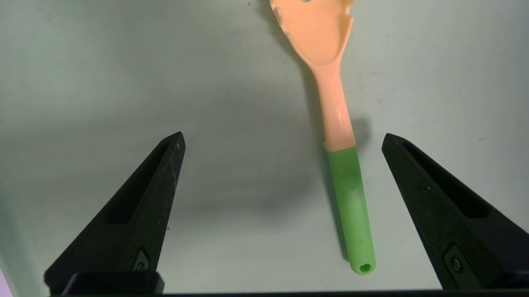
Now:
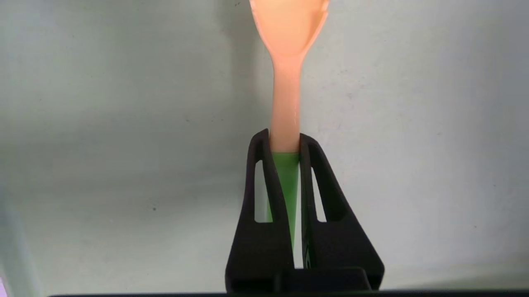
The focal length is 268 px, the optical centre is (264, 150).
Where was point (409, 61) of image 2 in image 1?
[450, 60]
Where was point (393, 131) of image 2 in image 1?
[430, 140]
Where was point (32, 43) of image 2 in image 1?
[32, 57]
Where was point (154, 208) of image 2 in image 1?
[169, 228]
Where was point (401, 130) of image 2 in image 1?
[438, 139]
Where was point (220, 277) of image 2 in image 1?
out of view
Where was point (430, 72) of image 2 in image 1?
[475, 72]
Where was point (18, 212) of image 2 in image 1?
[30, 233]
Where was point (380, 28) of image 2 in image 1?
[417, 23]
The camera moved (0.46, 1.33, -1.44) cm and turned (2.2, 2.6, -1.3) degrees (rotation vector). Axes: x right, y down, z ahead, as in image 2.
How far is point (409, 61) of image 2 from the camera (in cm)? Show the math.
In image 1: (450, 60)
Lens distortion: small
With the camera's turn undone = (450, 60) rotated by (-2.2, -2.6, 1.3) degrees = (432, 78)
Disparity in x = 432 - 409 = 23 px
Pixels from centre = 432 - 264 = 168 px
Depth = (focal length * move right - pixels from centre * move ahead) / disparity = (268 * 0.46 - 168 * (-1.44)) / 23 = (123.28 - (-241.92)) / 23 = 365.2 / 23 = 15.9 cm
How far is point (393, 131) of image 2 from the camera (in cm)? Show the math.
In image 1: (430, 140)
Lens distortion: small
With the camera's turn undone = (430, 140) rotated by (-2.2, -2.6, 1.3) degrees = (414, 154)
Disparity in y = 154 - 131 = 23 px
Pixels from centre = 154 - 150 = 4 px
Depth = (focal length * move down - pixels from centre * move ahead) / disparity = (268 * 1.33 - 4 * (-1.44)) / 23 = (356.44 - (-5.76)) / 23 = 362.2 / 23 = 15.7 cm
